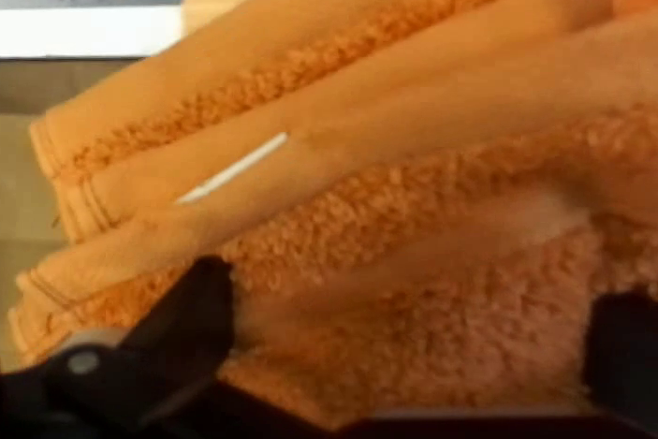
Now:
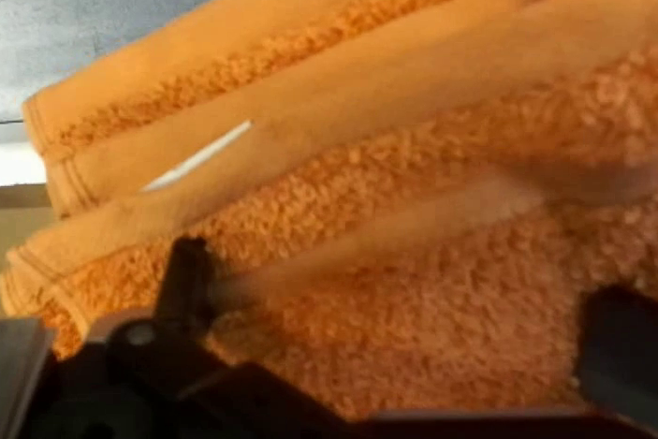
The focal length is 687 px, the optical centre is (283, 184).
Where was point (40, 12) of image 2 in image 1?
out of view
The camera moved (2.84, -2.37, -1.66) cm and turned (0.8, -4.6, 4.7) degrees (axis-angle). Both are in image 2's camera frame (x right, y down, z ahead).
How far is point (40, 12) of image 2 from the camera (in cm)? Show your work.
Same point in image 1: out of view, so can't triangulate
Depth by eye ≈ 82.0 cm
